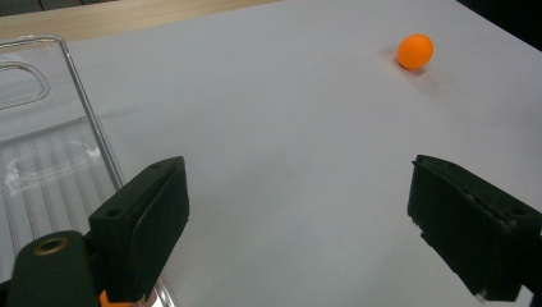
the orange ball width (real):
4 centimetres.
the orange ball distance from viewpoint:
32 centimetres.
